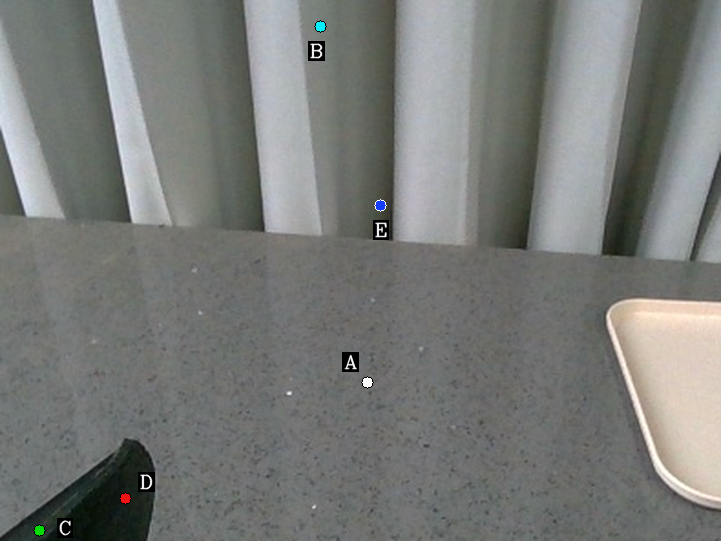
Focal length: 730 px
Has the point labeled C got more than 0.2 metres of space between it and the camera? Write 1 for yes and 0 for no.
0
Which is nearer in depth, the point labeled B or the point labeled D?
The point labeled D
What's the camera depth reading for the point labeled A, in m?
0.517 metres
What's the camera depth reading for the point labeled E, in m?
0.746 metres
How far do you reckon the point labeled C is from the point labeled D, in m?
0.013 metres
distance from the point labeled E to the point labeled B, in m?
0.190 metres
